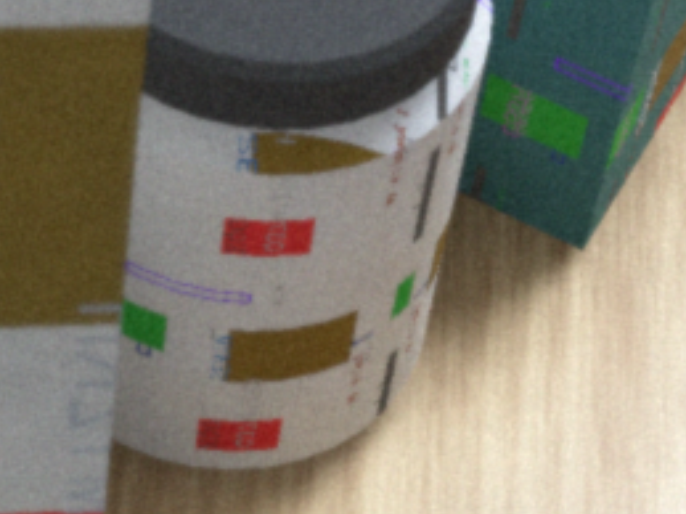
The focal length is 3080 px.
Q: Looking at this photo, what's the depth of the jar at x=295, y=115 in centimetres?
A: ~45.1 centimeters.
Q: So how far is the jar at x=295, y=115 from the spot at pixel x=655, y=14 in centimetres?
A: ~9.2 centimeters.
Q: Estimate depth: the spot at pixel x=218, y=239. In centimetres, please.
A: ~47.0 centimeters.
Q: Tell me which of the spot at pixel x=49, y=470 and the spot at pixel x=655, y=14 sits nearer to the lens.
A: The spot at pixel x=49, y=470.
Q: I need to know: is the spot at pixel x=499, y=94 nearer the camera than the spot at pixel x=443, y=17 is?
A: No.
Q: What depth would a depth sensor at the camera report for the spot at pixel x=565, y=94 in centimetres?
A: ~53.5 centimeters.
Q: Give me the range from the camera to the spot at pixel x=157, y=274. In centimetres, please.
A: ~48.1 centimeters.
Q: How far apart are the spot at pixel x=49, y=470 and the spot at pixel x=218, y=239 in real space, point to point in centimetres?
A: ~15.3 centimeters.
